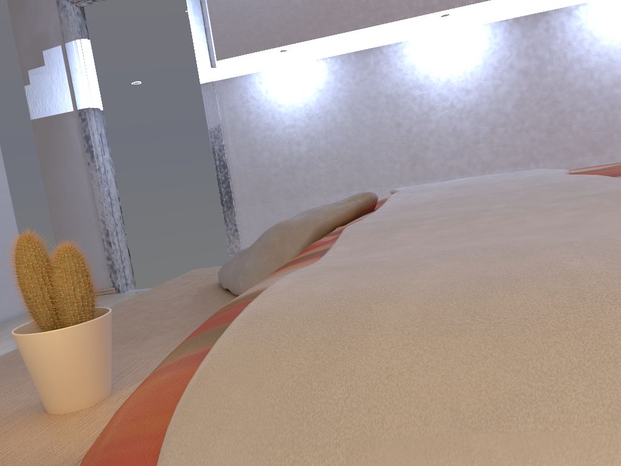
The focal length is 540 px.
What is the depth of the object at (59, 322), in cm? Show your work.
Opposite edges: (64, 241), (63, 414)
Actual span ≈ 26.8 cm
Apparent span = sqrt((64 - 63)^2 + (414 - 241)^2) = 173 px
Depth = focal length * actual span / apparent span = 540 * 26.8 / 173 = 83.7 cm
